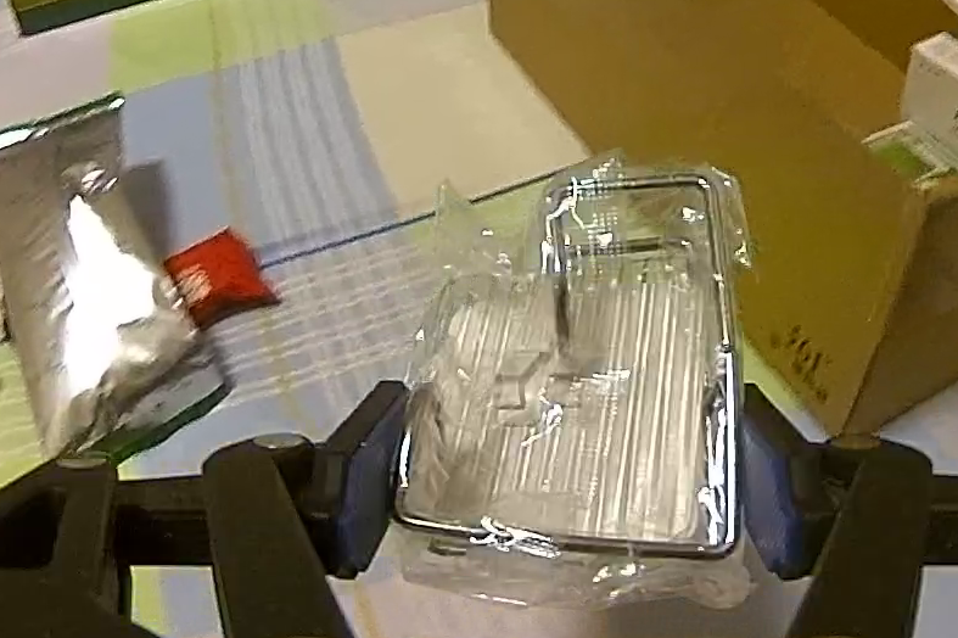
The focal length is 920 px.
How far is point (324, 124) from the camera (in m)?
0.472
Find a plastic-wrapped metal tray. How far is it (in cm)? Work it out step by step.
Pixel: (571, 395)
Edges: (415, 356), (739, 362)
Size in the image = sqrt((739 - 415)**2 + (362 - 356)**2) = 324 px
True size ~ 5.1 cm
Distance from the camera = focal length * true size / size in the image = 920 * 5.1 / 324 = 14.5 cm
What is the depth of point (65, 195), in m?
0.339
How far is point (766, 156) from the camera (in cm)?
31.0
